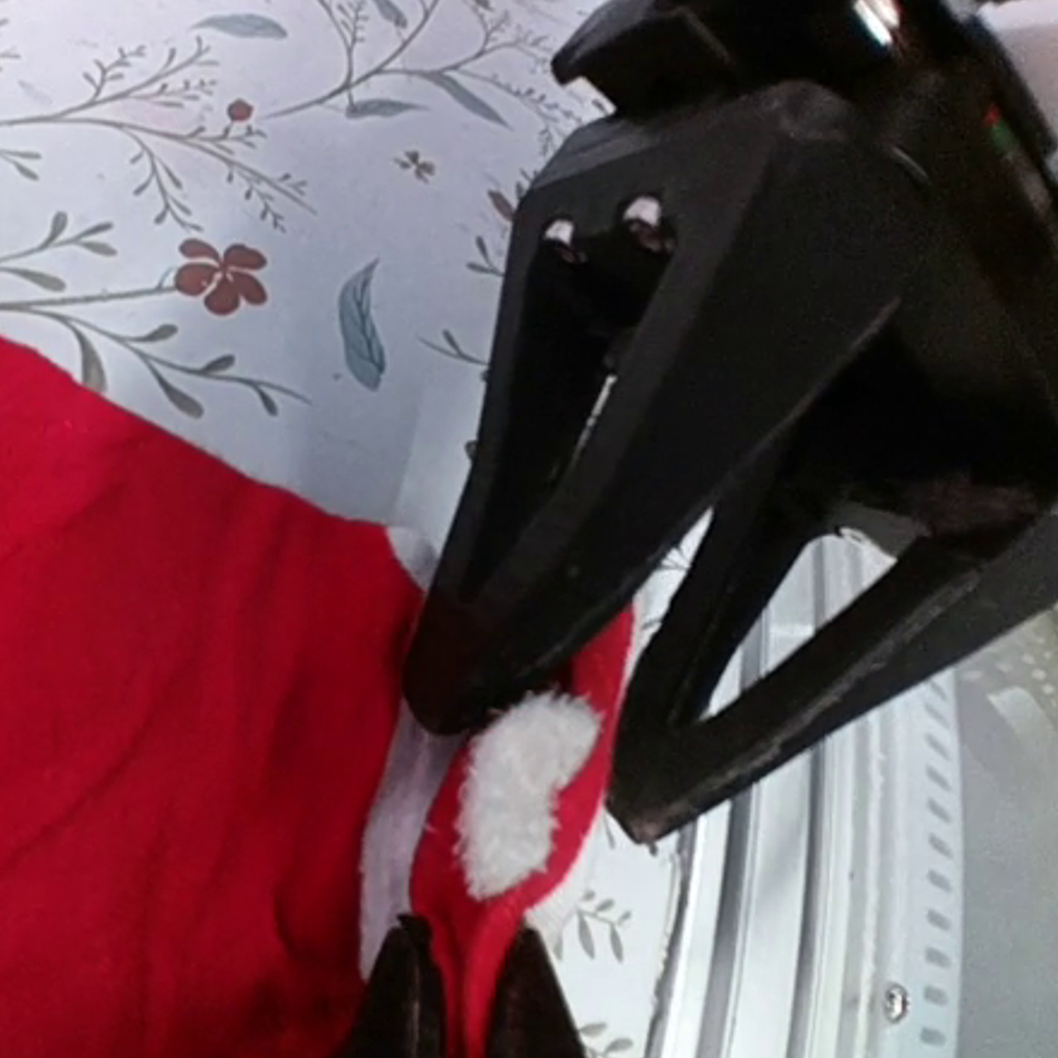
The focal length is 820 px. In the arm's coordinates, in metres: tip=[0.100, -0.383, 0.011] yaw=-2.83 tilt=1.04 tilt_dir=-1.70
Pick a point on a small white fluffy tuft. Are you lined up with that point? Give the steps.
Small white fluffy tuft: pixel (539, 746)
Spot straight below the gripper: (404, 953)
Gap right in the image ≈ -0.007 m (measured parallel to the ground, though from here the point appears right of the landing spot)
Gap up in the image ≈ 0.023 m
Image right, in the arm's axes = (cos(yaw), sin(yaw)) = (cos(-2.83), sin(-2.83)) = (-0.952, -0.307)
Image up, in the arm's axes = (-sin(yaw), cos(yaw)) = (0.307, -0.952)
Move = gap right × image right + gap up × image up = -0.007 × (-0.952, -0.307) + 0.023 × (0.307, -0.952) = (0.014, -0.020) m
Target = tip + move = (0.100, -0.383) + (0.014, -0.020) = (0.114, -0.403) m
Distance to move = √(0.014² + (-0.020)²) = 0.024 m
Lined up (within 0.02 m)? 0.024 ≥ 0.02, so no
